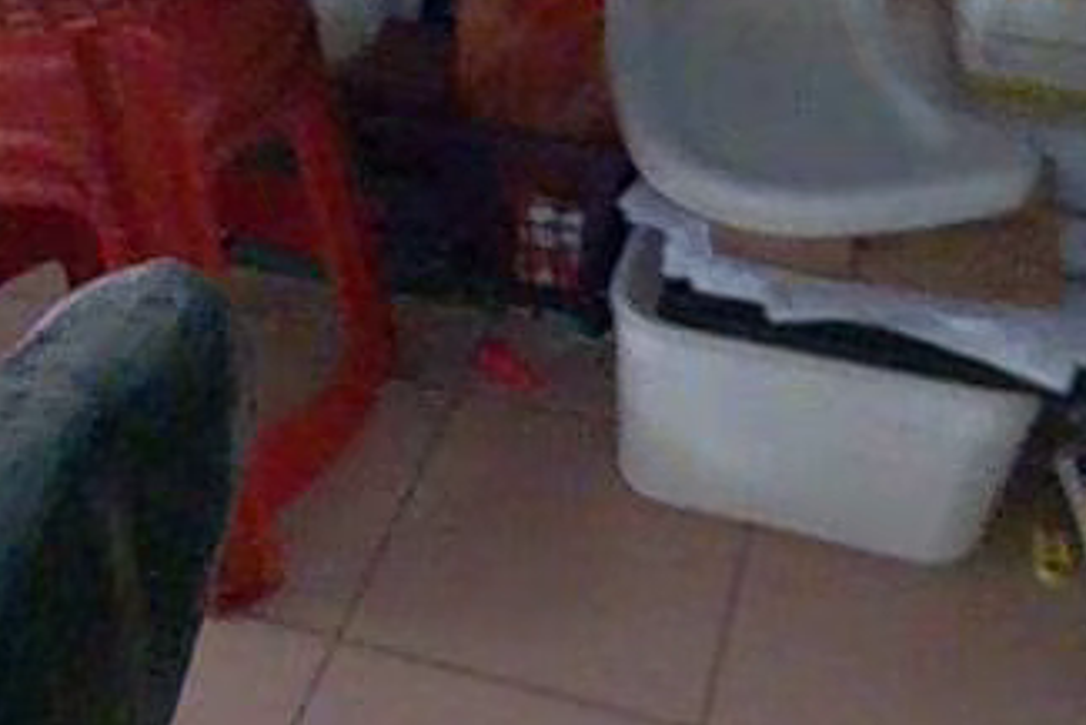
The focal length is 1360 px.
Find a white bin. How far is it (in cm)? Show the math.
Position in the image: (863, 459)
Endpoints: (618, 351), (987, 507)
Span in pixels = √((987 - 618)² + (507 - 351)²) = 401 px
Physical span ≈ 30.1 cm
Depth = focal length · physical span / span in pixels = 1360 · 30.1 / 401 = 102.1 cm
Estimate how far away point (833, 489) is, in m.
1.031
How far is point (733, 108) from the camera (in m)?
1.036
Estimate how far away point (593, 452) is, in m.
1.149
